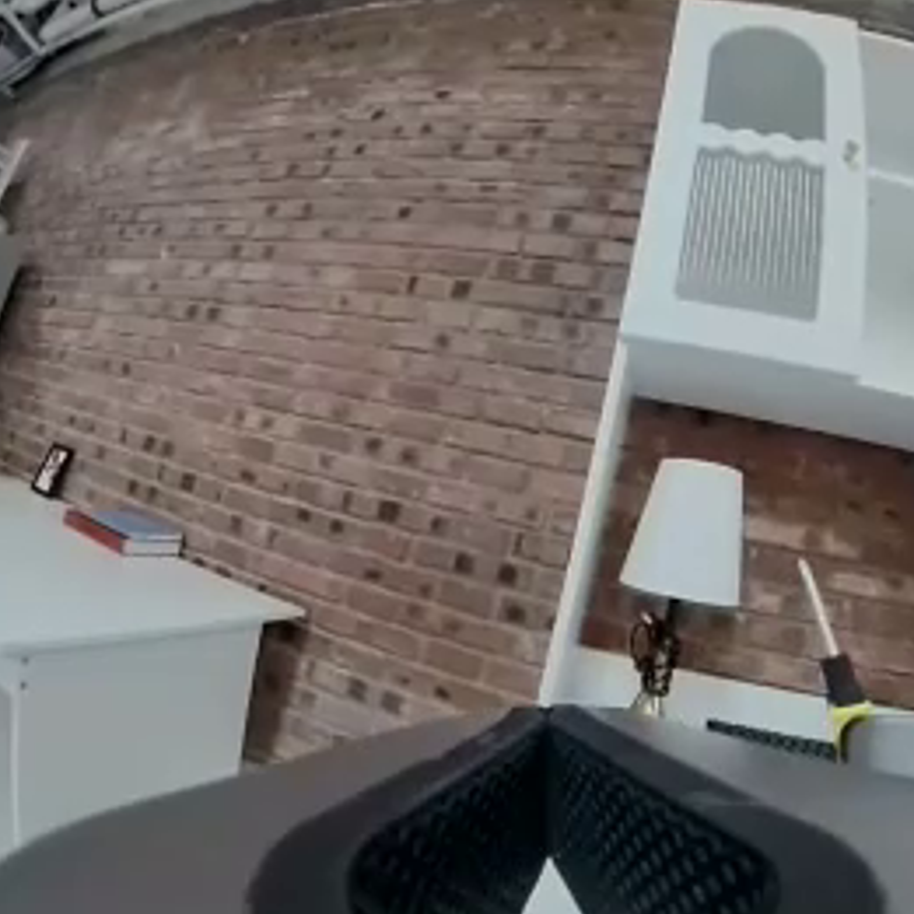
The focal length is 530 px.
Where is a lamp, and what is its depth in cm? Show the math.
Pixel: (684, 558)
Edges: (635, 588), (740, 588)
Apparent size = 740 - 635 = 105 px
Actual size ~ 13.1 cm
Depth = focal length * actual size / apparent size = 530 * 13.1 / 105 = 66.1 cm
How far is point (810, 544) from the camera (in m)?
0.853
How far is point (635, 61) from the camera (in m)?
1.088
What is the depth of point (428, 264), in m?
1.079
